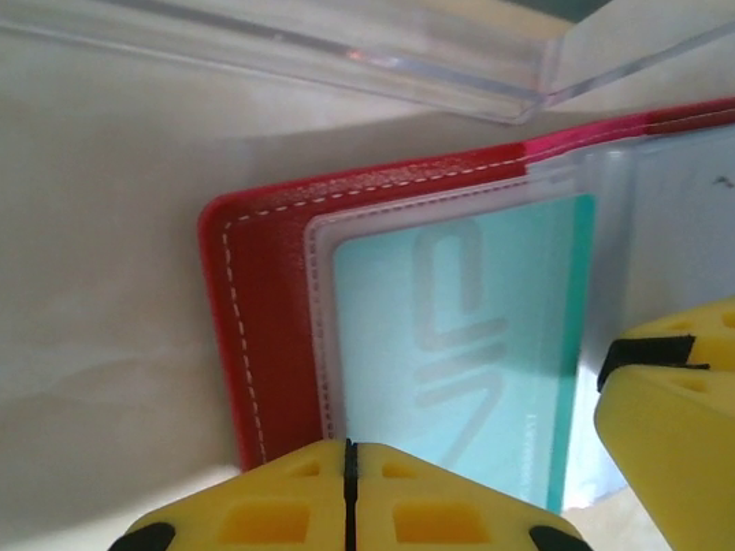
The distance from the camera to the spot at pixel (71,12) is 0.064 m.
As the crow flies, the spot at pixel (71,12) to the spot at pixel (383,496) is 0.073 m.
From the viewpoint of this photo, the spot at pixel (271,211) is 0.080 m away.
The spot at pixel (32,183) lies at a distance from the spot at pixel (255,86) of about 0.033 m.
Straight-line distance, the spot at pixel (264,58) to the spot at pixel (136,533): 0.064 m.
